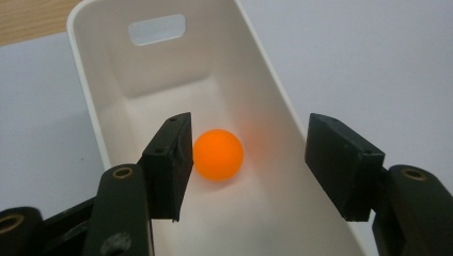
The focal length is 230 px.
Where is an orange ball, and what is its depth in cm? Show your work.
Location: (217, 155)
Edge pixels: (218, 129), (218, 181)
Apparent size = 181 − 129 = 52 px
Actual size ≈ 4.2 cm
Distance = focal length × actual size / apparent size = 230 × 4.2 / 52 = 18.6 cm
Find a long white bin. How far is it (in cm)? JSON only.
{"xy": [251, 75], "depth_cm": 15.0}
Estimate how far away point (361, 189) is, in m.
0.073
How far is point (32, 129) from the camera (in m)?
0.200
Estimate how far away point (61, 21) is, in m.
0.244
